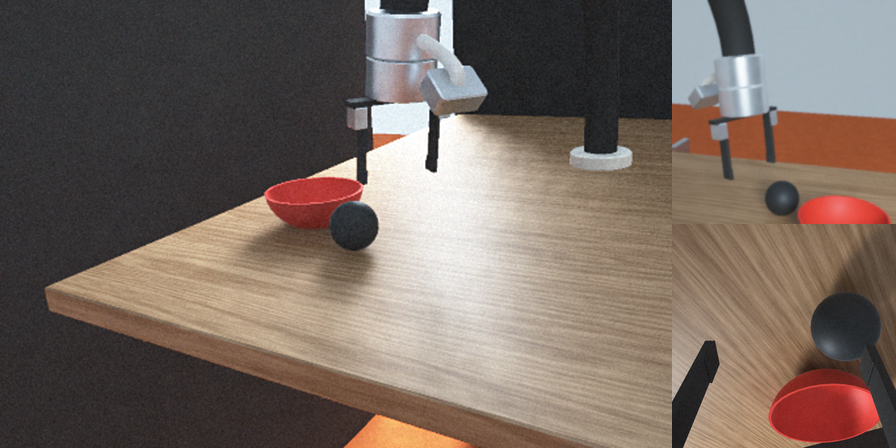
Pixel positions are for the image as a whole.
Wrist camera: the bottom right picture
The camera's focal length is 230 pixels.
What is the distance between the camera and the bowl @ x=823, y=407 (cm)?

31.0 cm

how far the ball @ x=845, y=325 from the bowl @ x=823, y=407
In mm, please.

182 mm

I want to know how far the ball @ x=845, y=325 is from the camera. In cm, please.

16.1 cm

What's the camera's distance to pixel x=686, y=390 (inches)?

3.9 in

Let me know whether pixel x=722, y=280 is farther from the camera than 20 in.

no

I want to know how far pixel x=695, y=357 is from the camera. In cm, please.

25.8 cm

